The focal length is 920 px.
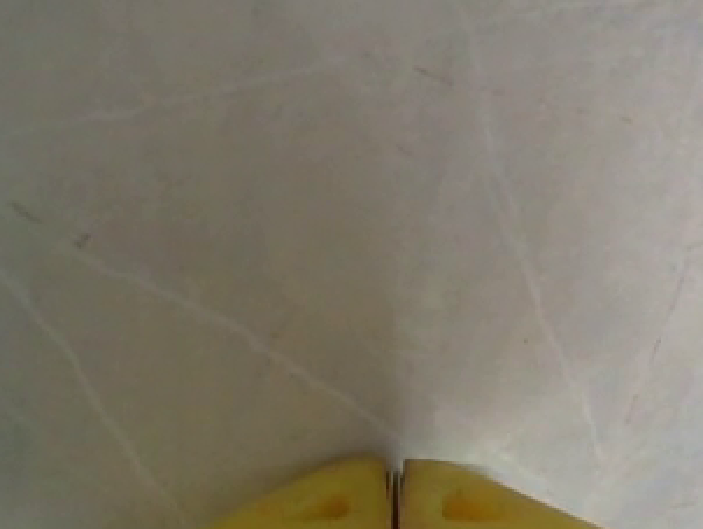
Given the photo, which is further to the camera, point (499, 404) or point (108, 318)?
point (499, 404)

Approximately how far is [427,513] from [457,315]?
1.8cm

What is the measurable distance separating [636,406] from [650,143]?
0.040m

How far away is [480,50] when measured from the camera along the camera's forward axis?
6.9cm

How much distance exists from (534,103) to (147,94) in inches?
1.25

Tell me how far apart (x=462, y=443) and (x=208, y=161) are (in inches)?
1.92

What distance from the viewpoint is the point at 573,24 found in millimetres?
70

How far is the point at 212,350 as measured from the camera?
0.254 feet

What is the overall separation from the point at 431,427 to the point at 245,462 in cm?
2.0

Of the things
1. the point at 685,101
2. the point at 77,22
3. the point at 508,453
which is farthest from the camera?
the point at 508,453

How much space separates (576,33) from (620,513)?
7.7 centimetres

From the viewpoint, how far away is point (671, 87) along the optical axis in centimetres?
7.9

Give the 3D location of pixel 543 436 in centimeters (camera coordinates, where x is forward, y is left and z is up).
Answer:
(10.6, -2.2, -1.9)

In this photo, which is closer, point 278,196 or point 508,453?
point 278,196

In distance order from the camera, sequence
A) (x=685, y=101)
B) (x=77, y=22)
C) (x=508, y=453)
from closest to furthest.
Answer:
(x=77, y=22) → (x=685, y=101) → (x=508, y=453)

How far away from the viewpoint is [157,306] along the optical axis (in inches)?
2.84

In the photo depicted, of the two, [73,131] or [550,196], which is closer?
[73,131]

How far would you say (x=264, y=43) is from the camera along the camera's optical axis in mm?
61

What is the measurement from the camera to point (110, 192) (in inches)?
2.53

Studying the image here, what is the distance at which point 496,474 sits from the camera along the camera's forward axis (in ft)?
0.350

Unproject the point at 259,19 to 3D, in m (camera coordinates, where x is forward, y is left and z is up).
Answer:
(0.060, 0.006, 0.016)

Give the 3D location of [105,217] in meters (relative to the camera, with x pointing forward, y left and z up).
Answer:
(0.065, 0.017, 0.003)

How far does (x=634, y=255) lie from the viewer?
0.092 metres
